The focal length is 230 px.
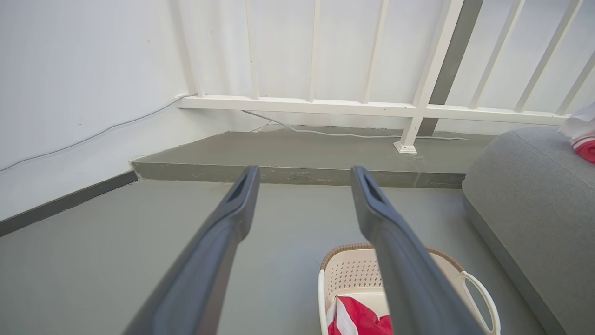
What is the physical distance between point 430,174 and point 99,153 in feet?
3.650

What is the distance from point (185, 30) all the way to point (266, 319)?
81.5 centimetres

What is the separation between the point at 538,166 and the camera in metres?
0.464

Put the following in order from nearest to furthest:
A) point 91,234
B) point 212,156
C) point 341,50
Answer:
point 91,234 → point 212,156 → point 341,50

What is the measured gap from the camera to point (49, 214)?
66.8 cm

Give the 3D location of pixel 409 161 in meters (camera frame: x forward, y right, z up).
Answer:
(0.851, 0.425, -0.008)

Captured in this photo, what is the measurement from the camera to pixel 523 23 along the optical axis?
85.1cm

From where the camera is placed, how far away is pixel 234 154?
2.779 ft

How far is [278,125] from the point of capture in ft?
3.505

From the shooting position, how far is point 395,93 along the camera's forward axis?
1038 mm

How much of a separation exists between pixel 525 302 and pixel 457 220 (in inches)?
10.10

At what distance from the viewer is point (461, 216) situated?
732 mm

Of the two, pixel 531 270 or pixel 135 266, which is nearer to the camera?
pixel 531 270

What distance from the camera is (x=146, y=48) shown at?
65.7 centimetres

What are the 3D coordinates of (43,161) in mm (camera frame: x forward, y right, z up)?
(613, -727, -8)

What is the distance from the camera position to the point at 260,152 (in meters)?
0.869

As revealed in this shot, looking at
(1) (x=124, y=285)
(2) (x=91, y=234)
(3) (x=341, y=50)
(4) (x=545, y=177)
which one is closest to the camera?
(4) (x=545, y=177)

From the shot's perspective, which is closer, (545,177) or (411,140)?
(545,177)

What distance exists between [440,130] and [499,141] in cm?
53.9

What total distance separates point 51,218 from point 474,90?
1.660m

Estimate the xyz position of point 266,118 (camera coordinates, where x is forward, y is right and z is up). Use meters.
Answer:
(0.998, -0.135, 0.180)

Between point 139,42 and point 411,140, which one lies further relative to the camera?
point 411,140

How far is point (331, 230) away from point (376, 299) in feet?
0.697
